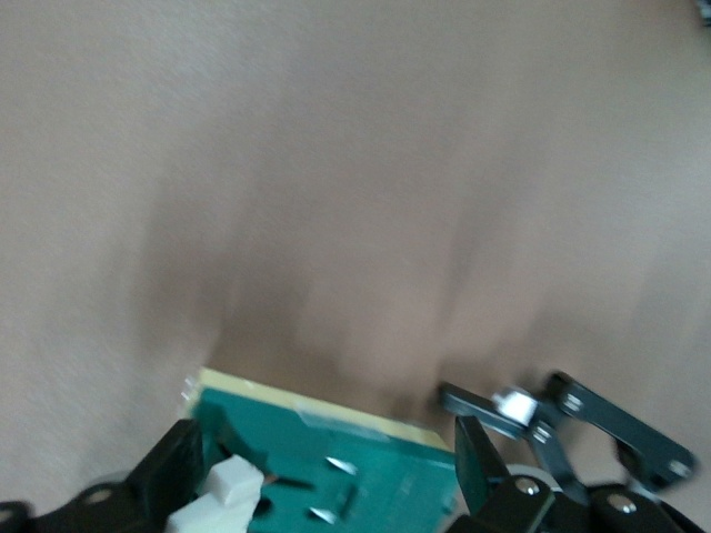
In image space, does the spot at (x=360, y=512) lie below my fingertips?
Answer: Yes.
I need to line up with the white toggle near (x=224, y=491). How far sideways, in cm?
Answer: 2.6 centimetres to the left.
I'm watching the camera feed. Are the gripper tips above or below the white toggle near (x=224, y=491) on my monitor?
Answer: Above.
